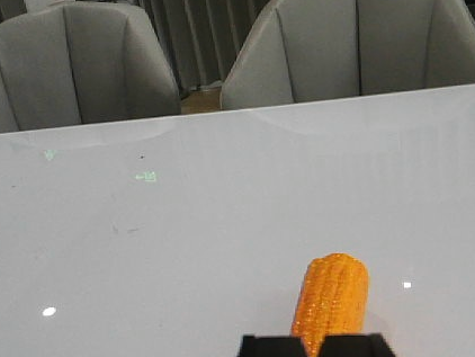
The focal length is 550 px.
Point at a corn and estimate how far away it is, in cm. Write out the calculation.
Position in the image: (332, 294)
Endpoints: (297, 306), (364, 321)
Size in pixels = √((364 − 297)² + (321 − 306)²) = 69 px
Real size ≈ 4.5 cm
Distance from the camera = focal length × real size ÷ size in pixels = 550 × 4.5 ÷ 69 = 35.9 cm
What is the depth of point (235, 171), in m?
0.667
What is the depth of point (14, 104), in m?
1.172
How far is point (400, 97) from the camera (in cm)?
84.4
